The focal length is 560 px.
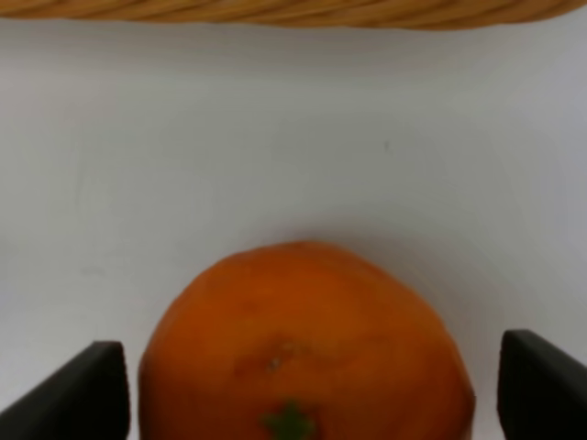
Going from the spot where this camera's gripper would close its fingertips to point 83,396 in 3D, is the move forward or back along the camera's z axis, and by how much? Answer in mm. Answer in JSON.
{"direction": "back", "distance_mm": 22}

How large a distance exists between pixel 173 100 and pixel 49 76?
0.131 ft

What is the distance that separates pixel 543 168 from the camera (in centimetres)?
17.1

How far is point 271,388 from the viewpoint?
0.345 ft

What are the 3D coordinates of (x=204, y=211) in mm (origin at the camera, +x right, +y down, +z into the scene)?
(-28, -3, 175)

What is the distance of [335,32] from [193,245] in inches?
3.14

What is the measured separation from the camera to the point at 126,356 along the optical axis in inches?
6.83

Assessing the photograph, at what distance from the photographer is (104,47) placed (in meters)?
0.178

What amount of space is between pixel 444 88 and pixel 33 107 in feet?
0.422

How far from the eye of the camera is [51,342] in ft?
0.573

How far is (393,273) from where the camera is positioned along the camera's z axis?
172 mm

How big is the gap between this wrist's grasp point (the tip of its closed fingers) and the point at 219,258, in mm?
62

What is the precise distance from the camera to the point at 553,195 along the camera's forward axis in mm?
171

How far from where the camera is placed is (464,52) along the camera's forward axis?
0.570 feet

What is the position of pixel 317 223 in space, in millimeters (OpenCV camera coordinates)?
(7, 0, 173)

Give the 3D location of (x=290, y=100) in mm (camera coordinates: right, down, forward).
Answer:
(-2, -38, 175)

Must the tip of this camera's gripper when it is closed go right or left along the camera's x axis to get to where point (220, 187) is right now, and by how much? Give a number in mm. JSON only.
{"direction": "left", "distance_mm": 26}

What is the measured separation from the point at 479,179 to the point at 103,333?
0.125 metres

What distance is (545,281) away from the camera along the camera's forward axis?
0.170 metres

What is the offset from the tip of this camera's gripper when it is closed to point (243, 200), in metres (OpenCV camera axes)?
(-0.019, -0.037, 0.054)

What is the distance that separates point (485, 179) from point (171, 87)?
0.101 meters

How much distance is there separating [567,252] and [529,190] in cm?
2.2
